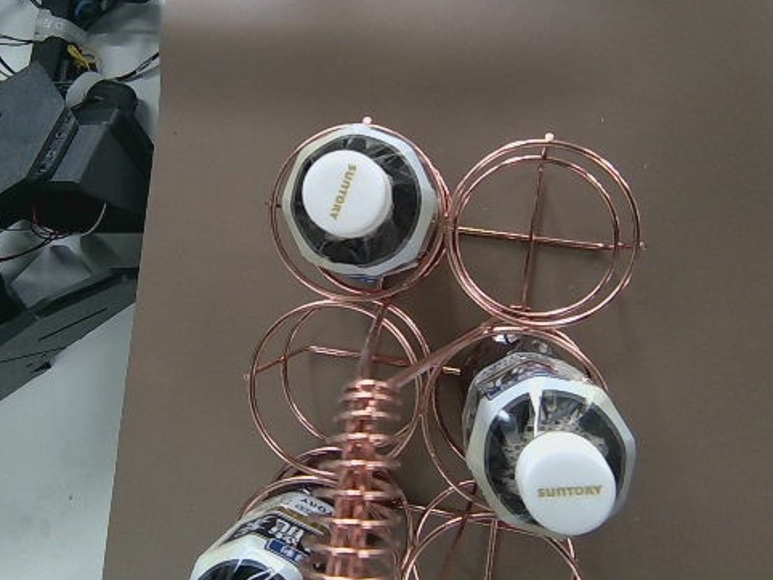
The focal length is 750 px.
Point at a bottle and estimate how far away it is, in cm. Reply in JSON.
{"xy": [547, 441], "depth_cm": 25.6}
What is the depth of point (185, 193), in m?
0.500
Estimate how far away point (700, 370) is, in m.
0.432
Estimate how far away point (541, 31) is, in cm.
45.4
